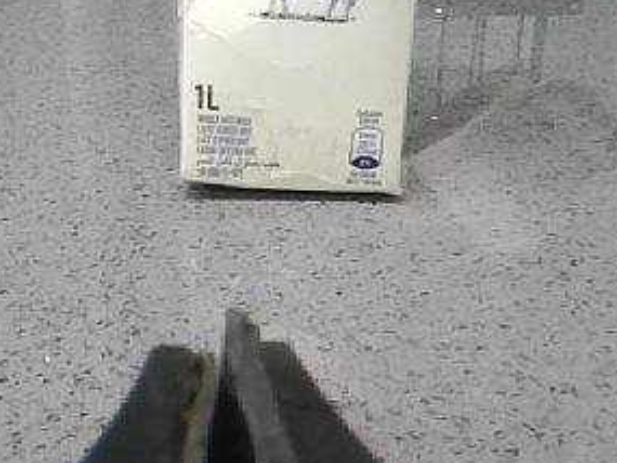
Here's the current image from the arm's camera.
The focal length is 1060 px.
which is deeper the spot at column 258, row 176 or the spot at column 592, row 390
In terms of distance to the camera, between the spot at column 258, row 176 and the spot at column 592, row 390 the larger belongs to the spot at column 258, row 176.
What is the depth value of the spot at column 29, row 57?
The camera depth at the spot at column 29, row 57 is 19.1 inches.
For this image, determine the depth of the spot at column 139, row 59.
The spot at column 139, row 59 is at a depth of 19.1 inches.
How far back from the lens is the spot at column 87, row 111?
The image puts the spot at column 87, row 111 at a depth of 16.7 inches.
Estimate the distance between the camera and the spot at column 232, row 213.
The camera depth at the spot at column 232, row 213 is 13.6 inches.
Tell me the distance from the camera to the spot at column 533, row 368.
In this image, the depth of the spot at column 533, row 368 is roughly 10.8 inches.
